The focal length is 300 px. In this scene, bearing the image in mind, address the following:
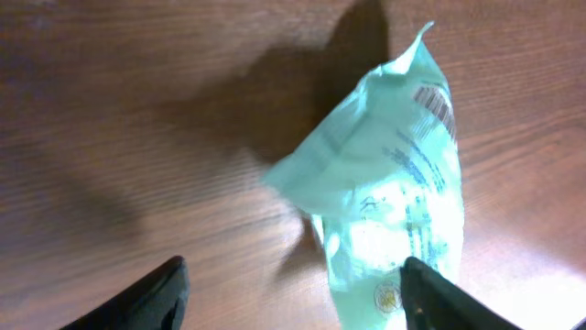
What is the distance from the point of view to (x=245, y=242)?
0.12 metres

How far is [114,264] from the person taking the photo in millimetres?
103

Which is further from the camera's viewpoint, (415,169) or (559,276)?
(559,276)

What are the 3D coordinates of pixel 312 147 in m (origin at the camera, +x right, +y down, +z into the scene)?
(0.008, -0.006, 0.100)

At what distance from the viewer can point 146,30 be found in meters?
0.08

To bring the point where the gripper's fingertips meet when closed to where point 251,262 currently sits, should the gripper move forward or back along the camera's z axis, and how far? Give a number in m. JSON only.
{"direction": "forward", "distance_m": 0.034}

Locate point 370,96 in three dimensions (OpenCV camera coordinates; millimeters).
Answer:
(27, -23, 101)

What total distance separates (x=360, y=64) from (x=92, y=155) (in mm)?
99

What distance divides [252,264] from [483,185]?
15.6 cm

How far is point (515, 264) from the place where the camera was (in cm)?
25.8

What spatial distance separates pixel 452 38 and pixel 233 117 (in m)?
0.11

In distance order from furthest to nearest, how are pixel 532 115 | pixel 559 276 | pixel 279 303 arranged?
pixel 559 276, pixel 532 115, pixel 279 303

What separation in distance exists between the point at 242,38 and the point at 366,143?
53mm

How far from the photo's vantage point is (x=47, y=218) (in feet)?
0.29

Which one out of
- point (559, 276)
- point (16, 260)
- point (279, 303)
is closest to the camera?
point (16, 260)

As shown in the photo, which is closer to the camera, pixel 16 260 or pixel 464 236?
pixel 16 260

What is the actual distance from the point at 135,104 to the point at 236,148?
0.115 feet

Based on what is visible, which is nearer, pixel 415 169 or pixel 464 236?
pixel 415 169

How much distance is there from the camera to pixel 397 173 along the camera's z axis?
0.317 feet

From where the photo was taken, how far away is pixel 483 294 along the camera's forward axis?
0.828ft

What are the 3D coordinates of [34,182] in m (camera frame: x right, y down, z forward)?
(-0.073, 0.005, 0.084)

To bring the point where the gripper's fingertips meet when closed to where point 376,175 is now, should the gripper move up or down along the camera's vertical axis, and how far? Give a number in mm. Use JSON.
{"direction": "up", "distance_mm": 31}

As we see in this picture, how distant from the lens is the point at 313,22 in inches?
4.05

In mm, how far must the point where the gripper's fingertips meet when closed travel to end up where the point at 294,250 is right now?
43

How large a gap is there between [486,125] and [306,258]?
127 mm

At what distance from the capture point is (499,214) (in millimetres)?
213

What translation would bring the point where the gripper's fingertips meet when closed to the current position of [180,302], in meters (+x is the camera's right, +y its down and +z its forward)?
(-0.034, 0.008, -0.004)
